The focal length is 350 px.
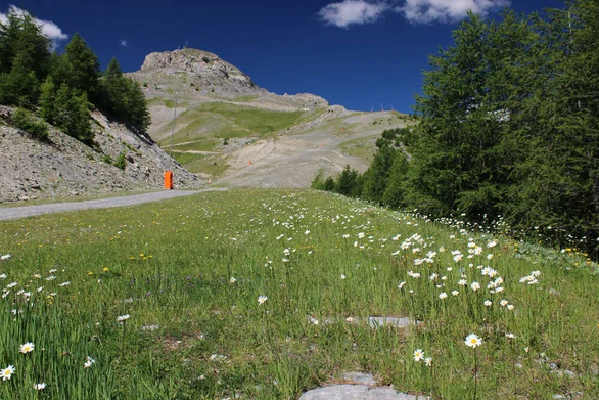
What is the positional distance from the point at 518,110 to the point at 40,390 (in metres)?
19.7

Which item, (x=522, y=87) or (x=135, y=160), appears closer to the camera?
(x=522, y=87)

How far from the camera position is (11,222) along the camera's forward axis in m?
15.3

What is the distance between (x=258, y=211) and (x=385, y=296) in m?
13.8

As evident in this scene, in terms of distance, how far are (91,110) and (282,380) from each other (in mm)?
63790

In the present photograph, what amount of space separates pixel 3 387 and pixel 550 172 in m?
15.0

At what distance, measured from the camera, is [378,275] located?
535cm

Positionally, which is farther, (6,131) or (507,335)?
(6,131)

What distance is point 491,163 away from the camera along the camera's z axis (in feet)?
59.0

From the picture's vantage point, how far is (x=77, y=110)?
144ft

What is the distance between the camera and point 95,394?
2.33 m

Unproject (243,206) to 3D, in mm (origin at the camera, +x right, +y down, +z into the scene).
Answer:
(-3414, 381, 21214)

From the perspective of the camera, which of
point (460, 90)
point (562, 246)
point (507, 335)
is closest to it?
point (507, 335)

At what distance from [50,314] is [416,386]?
3569 millimetres

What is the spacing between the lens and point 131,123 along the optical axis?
64.8 m

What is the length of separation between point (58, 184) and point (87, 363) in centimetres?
3614

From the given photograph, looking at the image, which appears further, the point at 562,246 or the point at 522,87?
the point at 522,87

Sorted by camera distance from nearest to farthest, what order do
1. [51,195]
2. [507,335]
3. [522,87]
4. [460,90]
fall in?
[507,335], [522,87], [460,90], [51,195]

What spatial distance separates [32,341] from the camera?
279 centimetres

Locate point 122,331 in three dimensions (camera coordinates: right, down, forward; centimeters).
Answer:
(-191, 142, 373)

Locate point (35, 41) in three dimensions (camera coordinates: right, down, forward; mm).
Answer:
(-39734, -23797, 51941)

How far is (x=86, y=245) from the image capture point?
31.1ft

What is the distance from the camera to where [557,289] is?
16.1 ft
